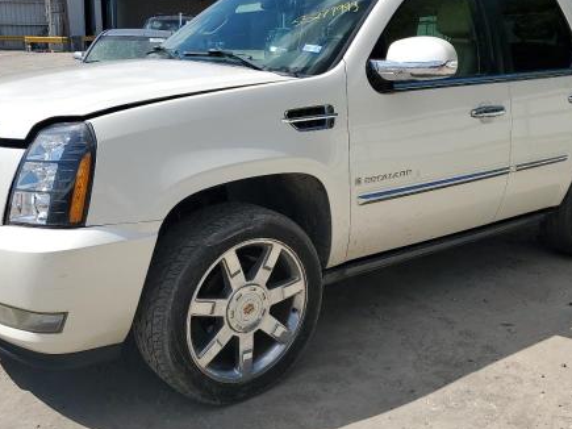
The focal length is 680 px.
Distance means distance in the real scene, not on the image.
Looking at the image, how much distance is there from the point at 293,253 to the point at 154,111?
894 millimetres

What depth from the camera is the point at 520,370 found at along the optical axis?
11.1 ft

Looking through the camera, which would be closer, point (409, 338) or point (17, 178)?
point (17, 178)

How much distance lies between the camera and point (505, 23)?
3.95 metres

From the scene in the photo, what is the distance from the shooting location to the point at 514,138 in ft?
12.8

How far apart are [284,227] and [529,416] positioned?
1334 mm

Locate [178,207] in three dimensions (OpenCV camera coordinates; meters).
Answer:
(-0.46, -0.03, 2.93)

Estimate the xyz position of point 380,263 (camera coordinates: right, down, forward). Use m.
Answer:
(0.49, 0.25, 3.53)

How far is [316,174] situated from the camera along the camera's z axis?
9.92 feet

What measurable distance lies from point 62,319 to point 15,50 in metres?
40.4

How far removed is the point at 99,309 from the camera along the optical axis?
2548mm

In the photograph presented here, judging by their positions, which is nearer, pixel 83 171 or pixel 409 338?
pixel 83 171

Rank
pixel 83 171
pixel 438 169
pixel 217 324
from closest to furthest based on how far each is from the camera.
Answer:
pixel 83 171, pixel 217 324, pixel 438 169

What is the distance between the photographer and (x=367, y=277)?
4579mm

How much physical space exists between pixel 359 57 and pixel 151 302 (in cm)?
146

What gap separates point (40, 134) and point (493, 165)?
2.45 meters

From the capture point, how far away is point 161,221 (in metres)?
2.60

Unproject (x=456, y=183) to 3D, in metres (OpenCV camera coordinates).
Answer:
(0.91, -0.17, 3.64)

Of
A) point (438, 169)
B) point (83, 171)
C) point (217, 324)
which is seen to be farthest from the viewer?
point (438, 169)

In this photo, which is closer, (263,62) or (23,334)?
(23,334)

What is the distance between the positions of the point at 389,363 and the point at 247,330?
2.77ft

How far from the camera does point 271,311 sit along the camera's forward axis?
3.19 meters

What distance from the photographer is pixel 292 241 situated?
299 centimetres
